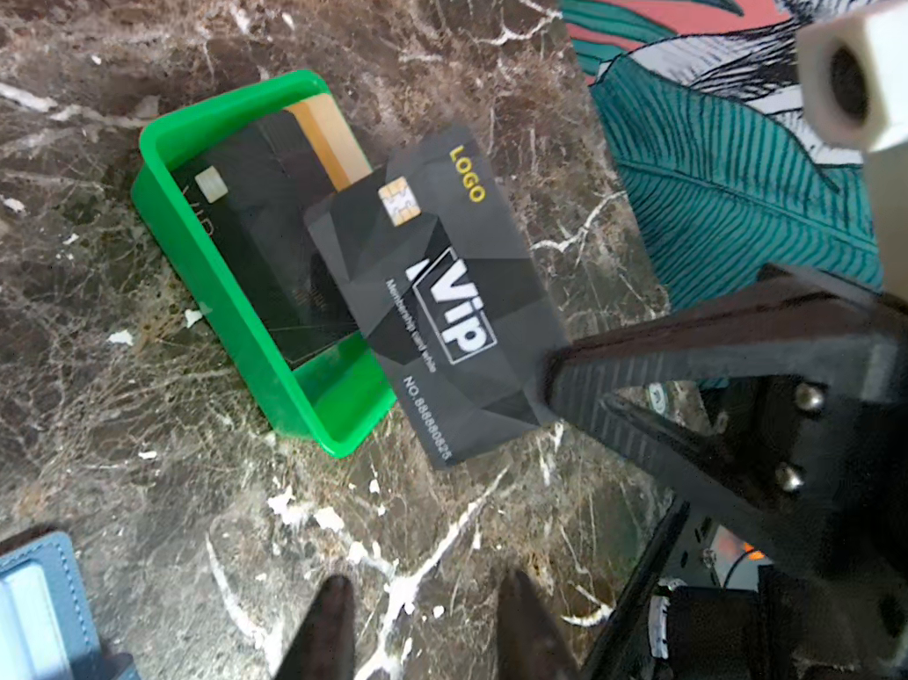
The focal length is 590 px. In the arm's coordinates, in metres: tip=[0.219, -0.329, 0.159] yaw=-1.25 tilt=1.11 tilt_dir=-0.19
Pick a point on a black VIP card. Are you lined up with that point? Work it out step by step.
Black VIP card: at (434, 294)
Where the gripper would land if lowered straight down: (90, 586)
Error right in the image ≈ 0.041 m
Error up in the image ≈ 0.072 m
Image right, in the arm's axes = (cos(yaw), sin(yaw)) = (cos(-1.25), sin(-1.25)) = (0.315, -0.949)
Image up, in the arm's axes = (-sin(yaw), cos(yaw)) = (0.949, 0.315)
Move = error right × image right + error up × image up = 0.041 × (0.315, -0.949) + 0.072 × (0.949, 0.315) = (0.081, -0.016) m
Target = tip + move = (0.219, -0.329) + (0.081, -0.016) = (0.300, -0.345) m
Length of the move = √(0.081² + (-0.016)²) = 0.083 m
Lined up (within 0.02 m)? 0.083 ≥ 0.02, so no
